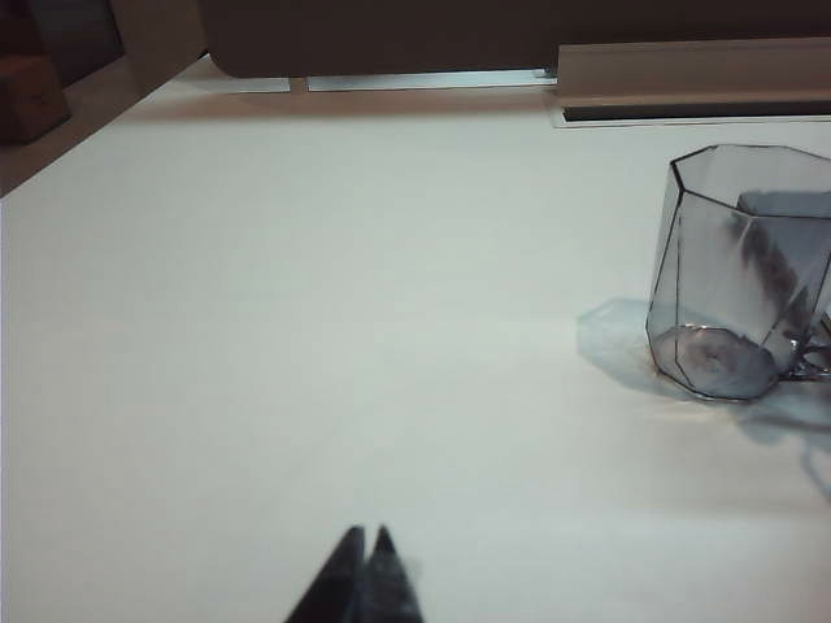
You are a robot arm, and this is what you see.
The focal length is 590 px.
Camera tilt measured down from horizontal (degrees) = 36
